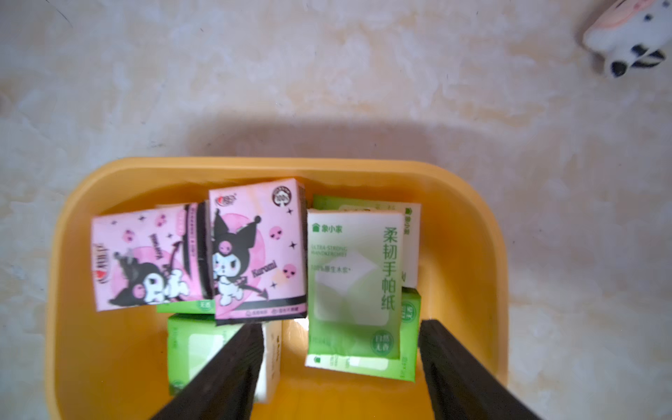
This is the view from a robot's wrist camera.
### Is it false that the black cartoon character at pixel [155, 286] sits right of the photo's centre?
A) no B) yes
B)

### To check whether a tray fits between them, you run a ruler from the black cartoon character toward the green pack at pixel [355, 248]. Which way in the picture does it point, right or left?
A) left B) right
B)

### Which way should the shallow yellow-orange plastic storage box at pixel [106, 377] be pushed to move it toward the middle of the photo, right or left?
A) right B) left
A)

